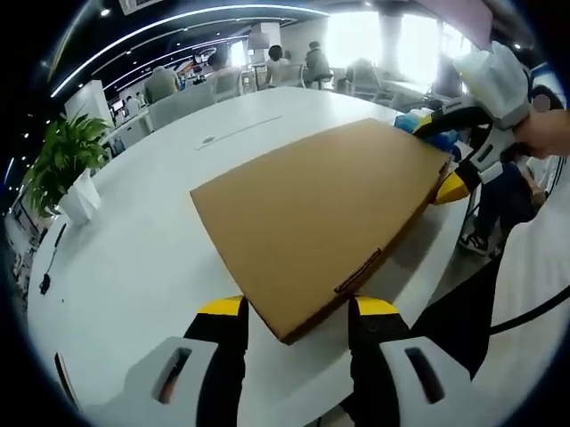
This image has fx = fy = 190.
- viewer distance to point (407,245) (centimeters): 21
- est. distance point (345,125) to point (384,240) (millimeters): 192
